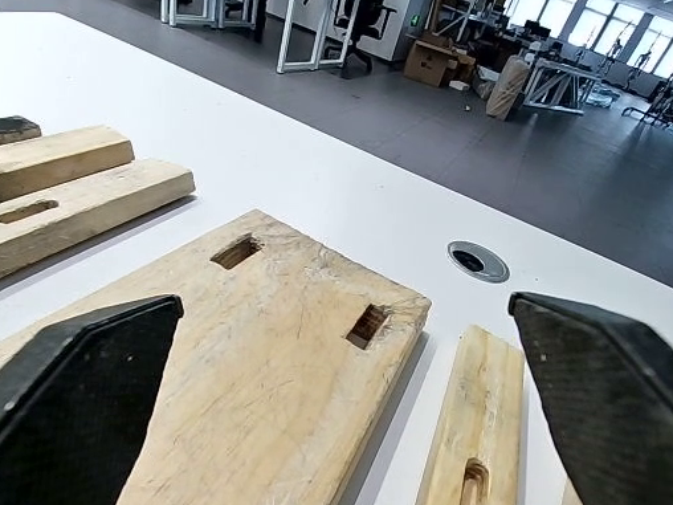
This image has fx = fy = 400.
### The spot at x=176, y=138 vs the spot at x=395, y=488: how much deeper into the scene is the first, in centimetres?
Roughly 22.4 centimeters.

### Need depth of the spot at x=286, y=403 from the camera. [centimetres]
The depth is 16.1 centimeters.

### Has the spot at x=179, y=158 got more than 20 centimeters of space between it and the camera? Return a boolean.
true

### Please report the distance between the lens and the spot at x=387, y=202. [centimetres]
Looks like 39.7 centimeters.

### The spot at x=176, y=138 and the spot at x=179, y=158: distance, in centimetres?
That's roughly 4.0 centimeters.

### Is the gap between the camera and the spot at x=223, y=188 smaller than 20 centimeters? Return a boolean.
false

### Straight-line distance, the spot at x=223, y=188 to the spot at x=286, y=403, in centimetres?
The distance is about 22.5 centimeters.

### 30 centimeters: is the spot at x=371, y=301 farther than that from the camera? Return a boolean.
false

